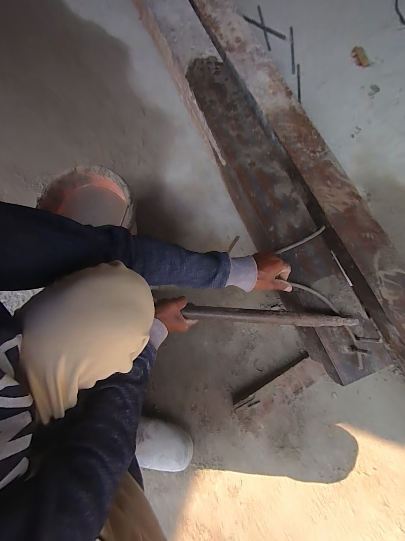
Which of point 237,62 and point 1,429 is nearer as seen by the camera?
point 1,429

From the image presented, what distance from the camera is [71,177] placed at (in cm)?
53.8

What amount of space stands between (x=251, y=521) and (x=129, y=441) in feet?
1.567

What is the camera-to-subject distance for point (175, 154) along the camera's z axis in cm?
71.9

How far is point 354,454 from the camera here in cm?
56.4

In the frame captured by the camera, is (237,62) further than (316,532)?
Yes

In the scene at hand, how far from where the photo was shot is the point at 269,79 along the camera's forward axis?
68.0 centimetres

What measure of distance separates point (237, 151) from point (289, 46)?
23.46 inches

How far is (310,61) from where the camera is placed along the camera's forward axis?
0.795 meters

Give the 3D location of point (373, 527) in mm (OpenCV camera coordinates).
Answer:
(402, 604, 527)

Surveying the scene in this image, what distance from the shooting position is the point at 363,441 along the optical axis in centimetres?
56.9

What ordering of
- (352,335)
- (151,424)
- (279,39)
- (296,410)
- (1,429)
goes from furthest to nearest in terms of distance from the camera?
(279,39)
(296,410)
(151,424)
(352,335)
(1,429)

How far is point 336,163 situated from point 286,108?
221mm

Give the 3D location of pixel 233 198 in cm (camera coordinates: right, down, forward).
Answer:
(8.8, -20.5, 63.9)

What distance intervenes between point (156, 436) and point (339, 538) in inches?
19.49

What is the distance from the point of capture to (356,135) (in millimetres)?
746

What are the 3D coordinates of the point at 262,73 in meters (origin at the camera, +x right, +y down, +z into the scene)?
(0.183, -0.601, 0.685)

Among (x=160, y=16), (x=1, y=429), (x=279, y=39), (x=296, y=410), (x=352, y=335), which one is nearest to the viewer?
(x=1, y=429)

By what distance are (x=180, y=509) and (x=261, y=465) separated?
0.218 metres

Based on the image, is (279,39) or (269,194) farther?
(279,39)

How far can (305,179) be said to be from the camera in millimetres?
619

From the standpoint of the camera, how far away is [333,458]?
1.838ft

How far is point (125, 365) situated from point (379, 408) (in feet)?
2.231
